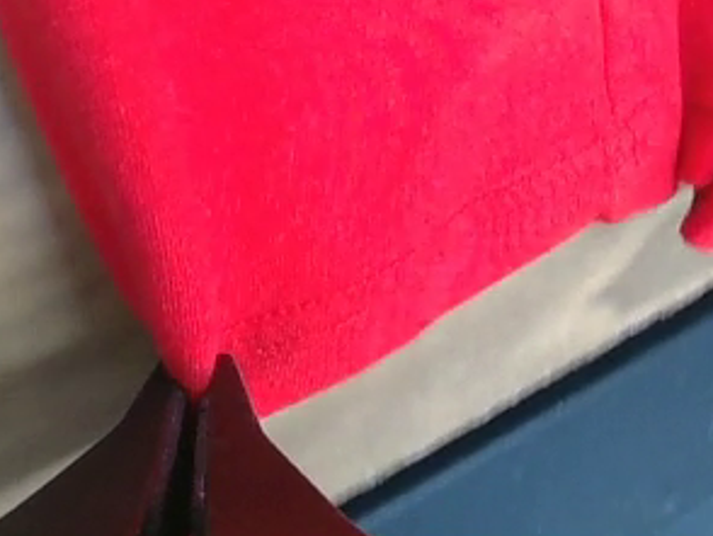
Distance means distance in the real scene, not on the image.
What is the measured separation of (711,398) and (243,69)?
174 millimetres

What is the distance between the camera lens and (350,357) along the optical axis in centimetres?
16.3

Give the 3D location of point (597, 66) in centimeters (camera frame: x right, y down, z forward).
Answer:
(4.1, -3.5, 17.0)

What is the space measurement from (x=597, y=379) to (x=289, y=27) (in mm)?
124

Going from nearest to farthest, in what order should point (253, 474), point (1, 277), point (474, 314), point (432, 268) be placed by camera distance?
point (253, 474) < point (1, 277) < point (432, 268) < point (474, 314)

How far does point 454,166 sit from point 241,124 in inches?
1.67

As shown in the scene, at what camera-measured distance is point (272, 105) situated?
0.13 meters

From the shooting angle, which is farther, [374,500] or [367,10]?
[374,500]

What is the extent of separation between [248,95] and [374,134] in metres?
0.02

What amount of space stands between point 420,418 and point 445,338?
0.02 m

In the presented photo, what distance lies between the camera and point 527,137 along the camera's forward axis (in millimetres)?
168

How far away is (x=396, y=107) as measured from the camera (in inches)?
5.78

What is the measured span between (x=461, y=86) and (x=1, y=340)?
0.08 meters

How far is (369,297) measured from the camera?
160 millimetres

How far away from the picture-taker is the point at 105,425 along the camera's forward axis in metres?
0.15

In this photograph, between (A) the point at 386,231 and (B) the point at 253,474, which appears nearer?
(B) the point at 253,474

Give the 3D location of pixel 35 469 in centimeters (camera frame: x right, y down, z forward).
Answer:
(-5.0, 3.1, 14.2)

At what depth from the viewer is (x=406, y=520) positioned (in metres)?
0.20

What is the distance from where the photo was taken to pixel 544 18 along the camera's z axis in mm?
158

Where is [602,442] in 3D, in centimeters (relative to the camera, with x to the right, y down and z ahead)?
(5.8, 4.1, 23.4)

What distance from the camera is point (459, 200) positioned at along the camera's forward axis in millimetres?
164

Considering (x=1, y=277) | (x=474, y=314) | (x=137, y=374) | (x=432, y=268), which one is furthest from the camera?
(x=474, y=314)
